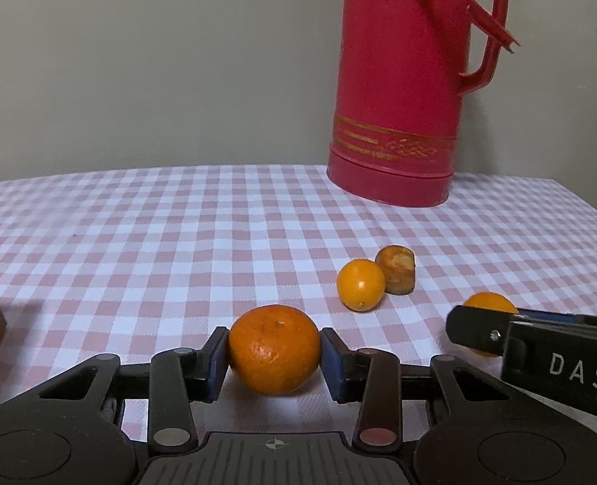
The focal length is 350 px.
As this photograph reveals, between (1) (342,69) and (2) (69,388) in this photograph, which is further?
(1) (342,69)

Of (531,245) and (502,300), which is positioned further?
(531,245)

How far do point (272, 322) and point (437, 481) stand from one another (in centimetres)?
9.8

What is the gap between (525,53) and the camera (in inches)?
16.58

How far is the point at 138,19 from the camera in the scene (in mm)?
341

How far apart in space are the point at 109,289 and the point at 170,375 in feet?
0.517

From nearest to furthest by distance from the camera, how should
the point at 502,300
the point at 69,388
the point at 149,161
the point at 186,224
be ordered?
the point at 69,388 → the point at 502,300 → the point at 186,224 → the point at 149,161

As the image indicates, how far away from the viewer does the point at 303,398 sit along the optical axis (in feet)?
0.520

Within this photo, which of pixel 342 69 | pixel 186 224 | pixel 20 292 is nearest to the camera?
pixel 20 292

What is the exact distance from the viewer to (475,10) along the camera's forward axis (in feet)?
0.695

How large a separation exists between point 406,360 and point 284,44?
0.383m

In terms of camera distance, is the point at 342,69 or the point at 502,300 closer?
the point at 502,300

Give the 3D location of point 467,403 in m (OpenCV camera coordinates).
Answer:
(0.040, 0.037, 0.070)

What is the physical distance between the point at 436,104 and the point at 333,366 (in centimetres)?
29.1

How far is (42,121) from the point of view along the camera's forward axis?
14.83 inches

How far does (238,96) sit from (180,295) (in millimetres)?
298

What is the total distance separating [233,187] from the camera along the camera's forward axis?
0.365m

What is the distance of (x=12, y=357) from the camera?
147 mm

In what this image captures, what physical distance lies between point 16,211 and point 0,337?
0.211 meters

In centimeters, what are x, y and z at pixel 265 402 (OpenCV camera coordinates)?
(-1.5, 7.6, 15.4)

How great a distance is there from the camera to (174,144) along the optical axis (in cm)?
43.3

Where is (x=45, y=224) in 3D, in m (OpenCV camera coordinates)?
(-0.242, -0.018, 0.275)

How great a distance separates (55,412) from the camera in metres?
0.056
